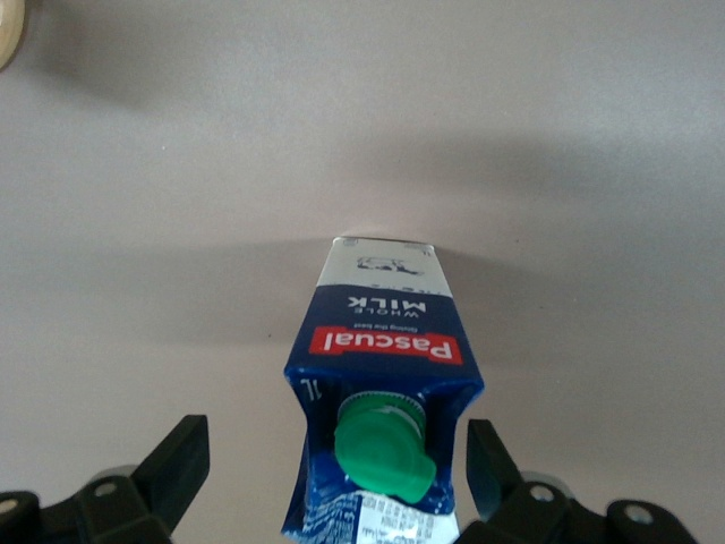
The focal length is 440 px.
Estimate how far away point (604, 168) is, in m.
0.308
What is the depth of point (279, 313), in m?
0.352
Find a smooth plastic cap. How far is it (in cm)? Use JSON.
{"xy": [381, 425], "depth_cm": 14.4}
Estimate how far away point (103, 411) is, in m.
0.388
